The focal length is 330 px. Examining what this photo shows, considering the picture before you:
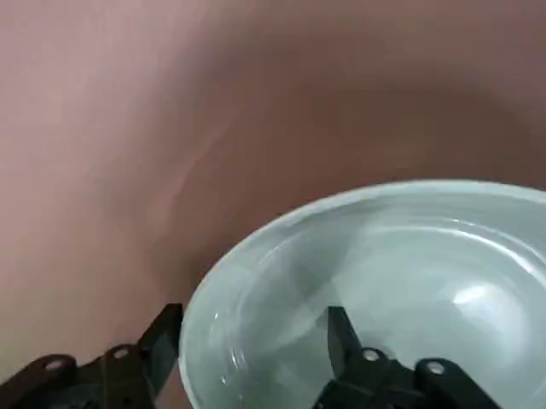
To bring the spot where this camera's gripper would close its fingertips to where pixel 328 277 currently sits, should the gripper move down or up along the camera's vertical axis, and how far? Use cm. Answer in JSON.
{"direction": "up", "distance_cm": 2.3}

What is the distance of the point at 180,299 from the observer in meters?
0.167

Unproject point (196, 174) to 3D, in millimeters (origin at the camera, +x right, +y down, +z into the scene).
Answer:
(-32, -14, 137)

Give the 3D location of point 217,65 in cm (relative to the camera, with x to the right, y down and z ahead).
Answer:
(-2.0, -5.2, 11.8)

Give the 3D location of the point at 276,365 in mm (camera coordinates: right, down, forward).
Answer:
(1, 69, 147)

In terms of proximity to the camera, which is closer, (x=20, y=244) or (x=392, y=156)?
(x=392, y=156)

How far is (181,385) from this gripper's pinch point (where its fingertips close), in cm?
7.5

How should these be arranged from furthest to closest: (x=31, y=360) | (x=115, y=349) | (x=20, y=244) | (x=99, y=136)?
(x=31, y=360) → (x=20, y=244) → (x=99, y=136) → (x=115, y=349)

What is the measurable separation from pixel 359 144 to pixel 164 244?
0.098 meters

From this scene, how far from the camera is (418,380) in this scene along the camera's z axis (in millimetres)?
96

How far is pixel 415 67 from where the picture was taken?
0.109 metres

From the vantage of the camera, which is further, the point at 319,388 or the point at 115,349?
the point at 319,388

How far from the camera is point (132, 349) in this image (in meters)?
0.105

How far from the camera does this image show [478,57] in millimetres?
105

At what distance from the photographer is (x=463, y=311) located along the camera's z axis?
131mm

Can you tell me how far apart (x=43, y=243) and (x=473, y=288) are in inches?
7.75

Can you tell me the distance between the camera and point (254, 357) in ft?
0.476

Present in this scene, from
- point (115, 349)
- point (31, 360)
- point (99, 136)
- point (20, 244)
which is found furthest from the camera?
point (31, 360)

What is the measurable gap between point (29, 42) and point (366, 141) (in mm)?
131

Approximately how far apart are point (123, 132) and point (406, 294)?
13.1cm

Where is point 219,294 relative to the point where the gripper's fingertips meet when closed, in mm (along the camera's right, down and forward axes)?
(-13, -17, -26)

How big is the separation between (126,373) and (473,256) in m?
0.122

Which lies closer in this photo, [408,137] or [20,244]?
[408,137]

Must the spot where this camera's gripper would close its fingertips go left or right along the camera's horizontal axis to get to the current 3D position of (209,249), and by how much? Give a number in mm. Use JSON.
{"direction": "left", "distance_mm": 22}

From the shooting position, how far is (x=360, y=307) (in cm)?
13.6

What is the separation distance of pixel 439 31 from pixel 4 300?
247 millimetres

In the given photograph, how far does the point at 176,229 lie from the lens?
0.150 meters
